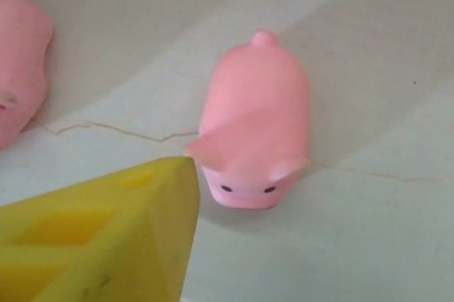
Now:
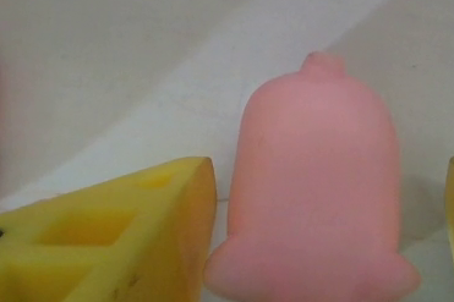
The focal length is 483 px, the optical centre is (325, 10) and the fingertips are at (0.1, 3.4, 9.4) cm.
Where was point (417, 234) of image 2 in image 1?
[325, 162]
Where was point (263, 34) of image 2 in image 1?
[233, 25]
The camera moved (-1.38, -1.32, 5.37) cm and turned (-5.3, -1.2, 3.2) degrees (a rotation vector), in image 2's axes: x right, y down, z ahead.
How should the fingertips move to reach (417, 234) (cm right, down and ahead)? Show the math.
Match in image 1: (325, 162)
Lens distortion: small
Corrected for the turn = (325, 162) rotated by (5.3, 1.2, -3.2) degrees = (342, 114)
Shift in y = 114 - 234 = -120 px
Pixels from centre = 114 - 10 = 104 px
Depth = (focal length * move down - pixels from centre * move ahead) / shift = (483 * (-1.32) - 104 * 5.37) / (-120) = (-637.56 - 558.48) / (-120) = -1196.04 / (-120) = 10.0 cm
Right of the camera = (x - centre x) * depth / focal length = (417 - 325) * 10.0 / 483 = 1.9 cm
Down from the camera = (y - centre y) * depth / focal length = (234 - 10) * 10.0 / 483 = 4.6 cm
Offset = (right, down, depth) - fingertips = (1.9, 4.6, 10.0) - (0.1, 3.4, 9.4) = (1.8, 1.2, 0.6) cm
Is that point where the fingertips would close? maybe
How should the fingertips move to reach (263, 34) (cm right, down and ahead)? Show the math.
Match in image 1: (233, 25)
Lens distortion: small
Corrected for the turn = (233, 25) rotated by (5.3, 1.2, -3.2) degrees = (243, -15)
Shift in y = -15 - 34 = -49 px
Pixels from centre = -15 - 10 = -25 px
Depth = (focal length * move down - pixels from centre * move ahead) / shift = (483 * (-1.32) - (-25) * 5.37) / (-49) = (-637.56 - (-134.25)) / (-49) = -503.31 / (-49) = 10.3 cm
Right of the camera = (x - centre x) * depth / focal length = (263 - 325) * 10.3 / 483 = -1.3 cm
Down from the camera = (y - centre y) * depth / focal length = (34 - 10) * 10.3 / 483 = 0.5 cm
Offset = (right, down, depth) - fingertips = (-1.3, 0.5, 10.3) - (0.1, 3.4, 9.4) = (-1.4, -2.9, 0.9) cm
Is that point where the fingertips would close? no
